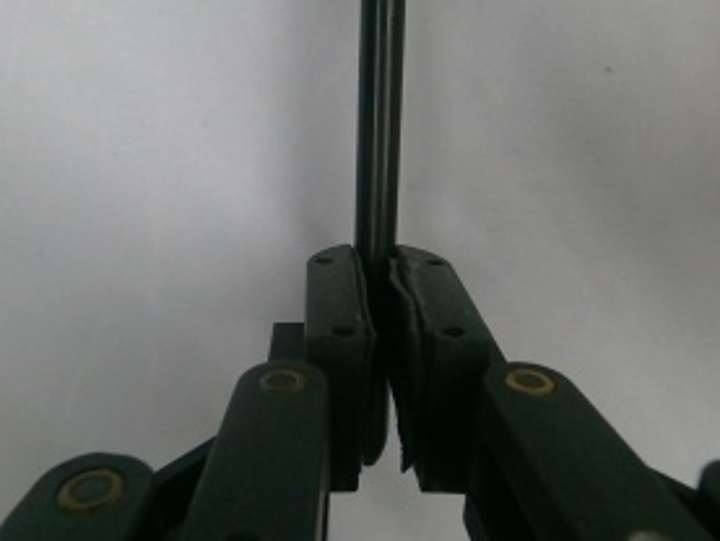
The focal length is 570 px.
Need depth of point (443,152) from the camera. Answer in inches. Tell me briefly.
Point (443,152) has a depth from the camera of 4.7 in.
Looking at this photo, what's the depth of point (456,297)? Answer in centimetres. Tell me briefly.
Point (456,297) has a depth from the camera of 8.3 cm.
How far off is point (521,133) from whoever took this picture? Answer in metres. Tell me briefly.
The estimated depth of point (521,133) from the camera is 0.121 m.
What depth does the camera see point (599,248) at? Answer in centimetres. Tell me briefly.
The estimated depth of point (599,248) from the camera is 12.8 cm.
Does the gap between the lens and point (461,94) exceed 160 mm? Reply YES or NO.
NO
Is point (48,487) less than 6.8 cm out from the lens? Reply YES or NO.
YES
